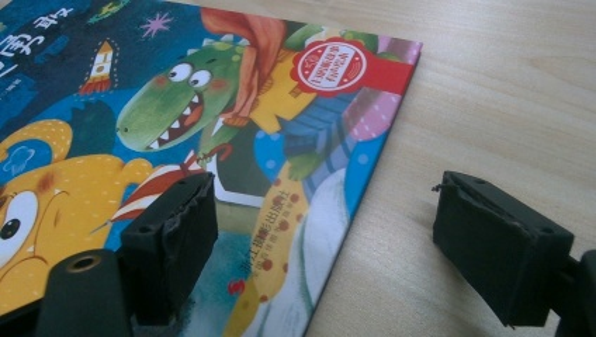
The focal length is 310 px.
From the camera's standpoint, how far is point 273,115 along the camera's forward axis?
0.127 meters

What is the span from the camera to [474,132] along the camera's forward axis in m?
0.125

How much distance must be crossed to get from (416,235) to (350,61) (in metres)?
0.085

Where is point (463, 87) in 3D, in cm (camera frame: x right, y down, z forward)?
(7.5, -3.6, 13.7)

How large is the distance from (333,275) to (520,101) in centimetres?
10.8

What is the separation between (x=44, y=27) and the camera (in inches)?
8.03

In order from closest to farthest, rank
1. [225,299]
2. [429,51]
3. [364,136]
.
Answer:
[225,299] → [364,136] → [429,51]

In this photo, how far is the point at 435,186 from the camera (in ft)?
0.385

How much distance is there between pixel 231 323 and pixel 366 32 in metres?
0.142

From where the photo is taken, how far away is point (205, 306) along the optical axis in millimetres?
93

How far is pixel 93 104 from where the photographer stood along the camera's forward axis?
6.27 inches

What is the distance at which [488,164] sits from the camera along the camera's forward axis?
118mm

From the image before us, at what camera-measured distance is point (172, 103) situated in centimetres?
14.6

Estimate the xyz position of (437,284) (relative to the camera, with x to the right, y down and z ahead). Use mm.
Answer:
(47, 39, 101)

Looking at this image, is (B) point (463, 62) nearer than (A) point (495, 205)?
No

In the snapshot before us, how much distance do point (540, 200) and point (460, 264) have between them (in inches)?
2.10

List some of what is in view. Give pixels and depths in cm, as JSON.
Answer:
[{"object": "cover", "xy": [212, 106], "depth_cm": 13.9}]

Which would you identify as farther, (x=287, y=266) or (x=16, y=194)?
(x=16, y=194)
